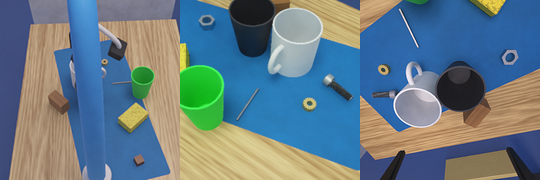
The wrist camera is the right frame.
range to the cup at (460, 87) from gripper tips (cm): 19
the block at (476, 114) left/right of gripper: right
fingertip-to-bolt at (386, 94) distance (cm): 27
sensor-to-block at (476, 114) distance (cm): 28
the mug at (418, 101) approach depth from the jaw tips (cm): 20
